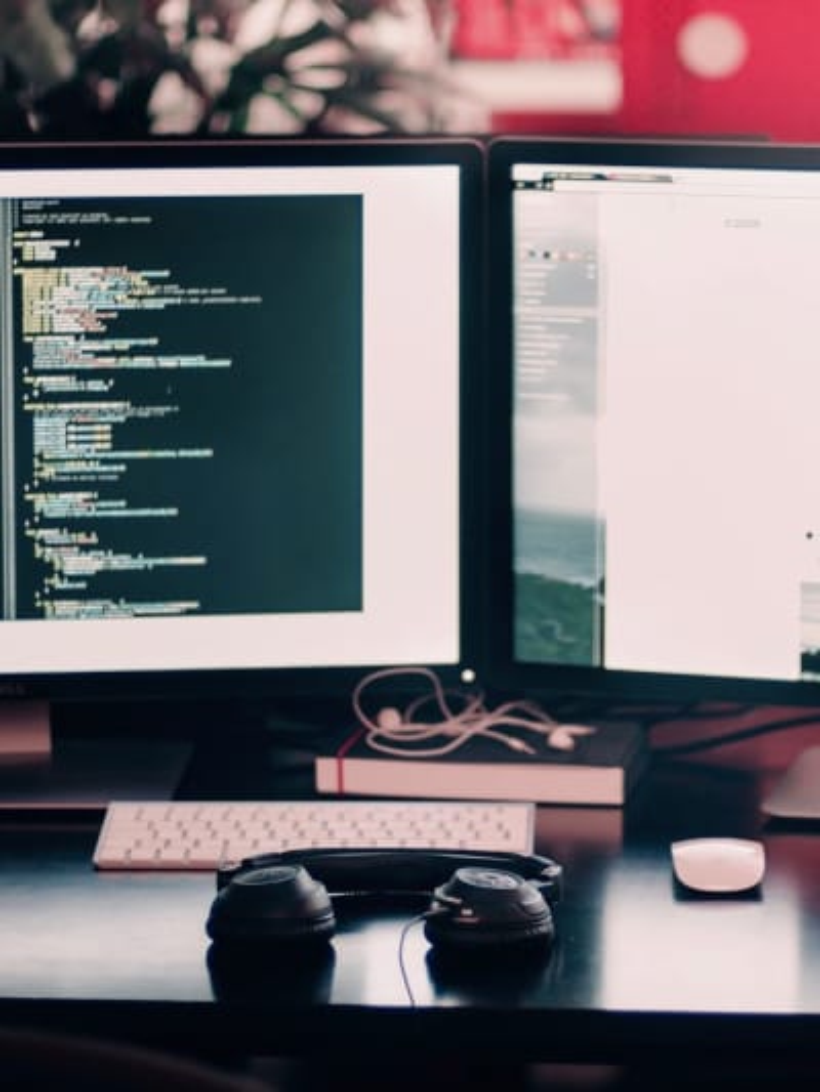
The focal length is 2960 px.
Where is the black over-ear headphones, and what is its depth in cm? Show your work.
Location: (431, 873)
Edge pixels: (214, 902), (558, 894)
Apparent span = √((558 - 214)² + (902 - 894)²) = 344 px
Physical span ≈ 19.7 cm
Depth = focal length · physical span / apparent span = 2960 · 19.7 / 344 = 169.5 cm
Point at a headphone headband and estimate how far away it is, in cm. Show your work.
Location: (398, 869)
Edge pixels: (222, 869), (562, 869)
Apparent span = 562 - 222 = 340 px
Physical span ≈ 20.4 cm
Depth = focal length · physical span / apparent span = 2960 · 20.4 / 340 = 177.6 cm
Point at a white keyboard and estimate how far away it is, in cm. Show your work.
Location: (300, 828)
Edge pixels: (99, 836), (534, 820)
Apparent span = √((534 - 99)² + (836 - 820)²) = 435 px
Physical span ≈ 27.3 cm
Depth = focal length · physical span / apparent span = 2960 · 27.3 / 435 = 185.8 cm
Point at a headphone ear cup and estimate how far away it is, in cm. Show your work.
Location: (488, 912)
Edge pixels: (429, 912), (552, 916)
Apparent span = √((552 - 429)² + (916 - 912)²) = 123 px
Physical span ≈ 7.0 cm
Depth = focal length · physical span / apparent span = 2960 · 7.0 / 123 = 168.5 cm
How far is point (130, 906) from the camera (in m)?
1.771
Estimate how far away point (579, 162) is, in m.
1.929
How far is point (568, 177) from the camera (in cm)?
193.5
